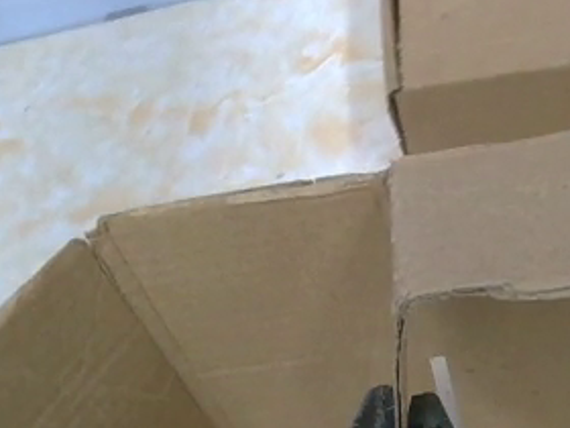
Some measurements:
Q1. Tell me the distance from the viewpoint to point column 229, row 394. Measure in millimeters. Return JSON.
A1. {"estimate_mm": 221}

Q2. From where this photo was taken, how far away is point column 481, row 45? Measure in millimeters. Return JSON.
A2. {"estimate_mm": 323}

Q3. How far back is point column 159, row 192 relative to point column 361, row 265, as seen by the camera? Measure in millimeters. Return JSON.
A3. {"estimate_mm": 221}

Q4. I'd like the distance from the camera to point column 286, row 253. Measure in millimeters. Return JSON.
A4. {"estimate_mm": 194}

